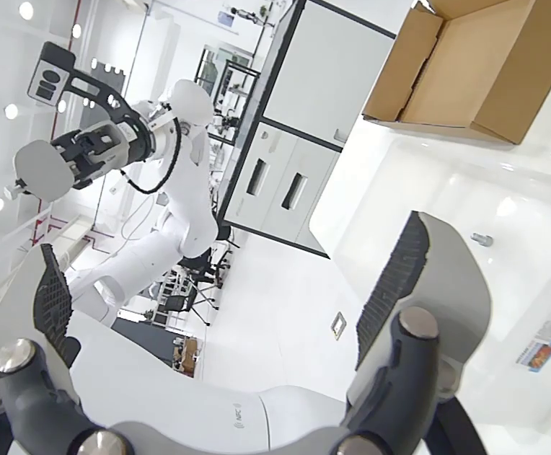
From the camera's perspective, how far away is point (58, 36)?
4577 mm

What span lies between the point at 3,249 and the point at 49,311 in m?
6.406

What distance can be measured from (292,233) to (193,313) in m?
3.623

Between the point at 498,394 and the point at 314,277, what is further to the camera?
the point at 314,277

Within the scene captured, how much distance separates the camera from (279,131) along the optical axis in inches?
42.00

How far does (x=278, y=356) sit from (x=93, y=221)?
15.492ft

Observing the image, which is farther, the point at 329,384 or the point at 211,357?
the point at 211,357

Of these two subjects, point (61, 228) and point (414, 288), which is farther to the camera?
point (61, 228)

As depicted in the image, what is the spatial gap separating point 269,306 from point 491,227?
2.867 meters

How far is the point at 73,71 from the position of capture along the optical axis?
354 millimetres

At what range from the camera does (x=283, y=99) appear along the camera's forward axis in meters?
1.055

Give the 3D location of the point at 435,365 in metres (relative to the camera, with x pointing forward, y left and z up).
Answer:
(0.072, -0.032, -0.028)

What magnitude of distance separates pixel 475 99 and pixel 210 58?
5562 mm

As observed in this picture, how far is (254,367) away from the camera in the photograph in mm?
2987

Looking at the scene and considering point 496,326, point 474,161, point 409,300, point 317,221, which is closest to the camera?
point 409,300

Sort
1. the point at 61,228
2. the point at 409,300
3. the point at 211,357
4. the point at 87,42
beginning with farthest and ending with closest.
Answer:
the point at 61,228, the point at 87,42, the point at 211,357, the point at 409,300

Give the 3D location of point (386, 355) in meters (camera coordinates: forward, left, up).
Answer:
(0.075, -0.023, -0.027)

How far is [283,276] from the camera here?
308.8 cm

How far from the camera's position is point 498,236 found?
0.398m

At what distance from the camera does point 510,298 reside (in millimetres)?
360

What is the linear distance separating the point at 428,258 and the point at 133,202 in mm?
6256

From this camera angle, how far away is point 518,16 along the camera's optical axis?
0.470 m

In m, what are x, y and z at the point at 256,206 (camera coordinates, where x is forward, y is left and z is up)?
(1.103, 0.073, 0.063)
